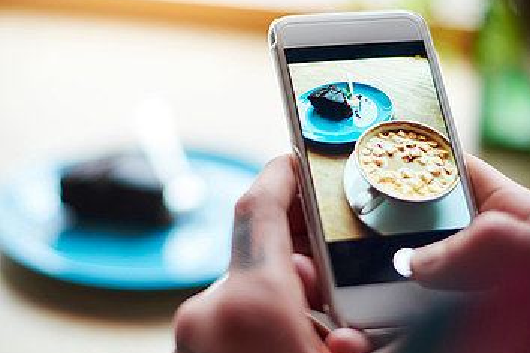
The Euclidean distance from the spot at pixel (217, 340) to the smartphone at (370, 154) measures 4 inches.
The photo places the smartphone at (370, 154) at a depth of 25 inches.
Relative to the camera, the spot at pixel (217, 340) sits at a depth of 24 inches.
